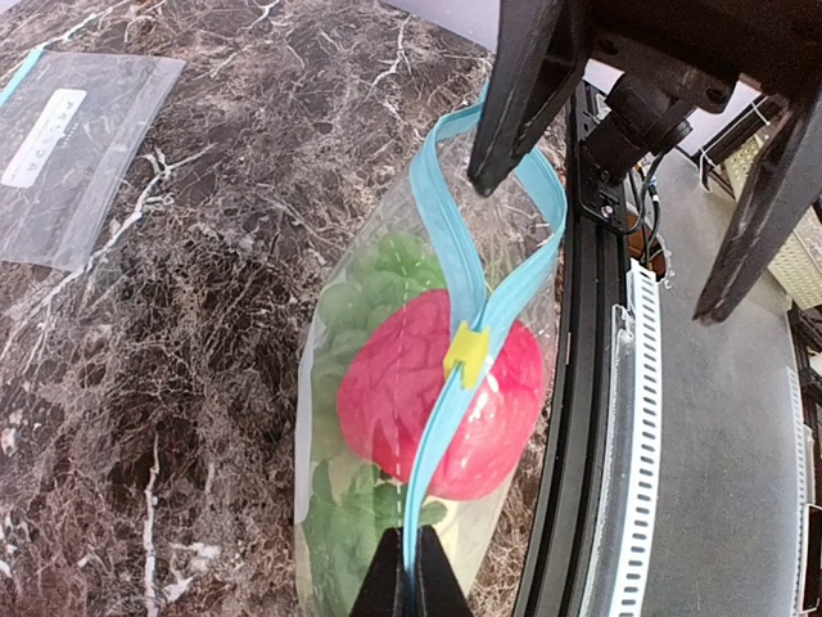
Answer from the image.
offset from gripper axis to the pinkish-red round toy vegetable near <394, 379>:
left: 0.4 centimeters and up: 2.0 centimeters
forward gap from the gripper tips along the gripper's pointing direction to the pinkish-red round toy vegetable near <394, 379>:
4.0 centimeters
